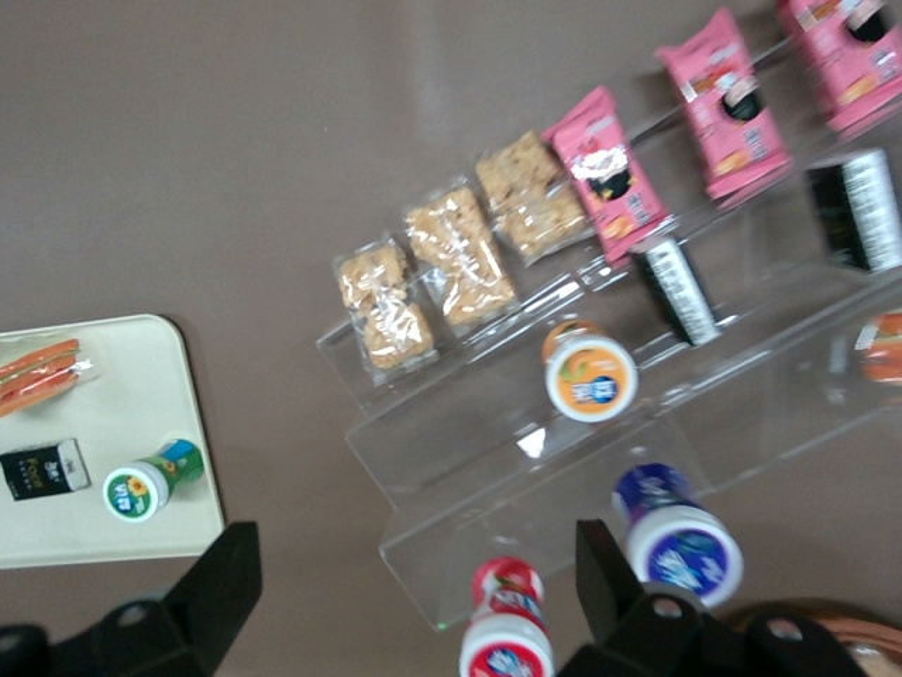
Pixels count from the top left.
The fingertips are 0.371 m off the table.
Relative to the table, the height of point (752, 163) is 0.062 m.
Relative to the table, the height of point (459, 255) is 0.045 m.
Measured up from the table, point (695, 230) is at 0.000 m.
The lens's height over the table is 0.511 m.
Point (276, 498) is 0.000 m above the table.
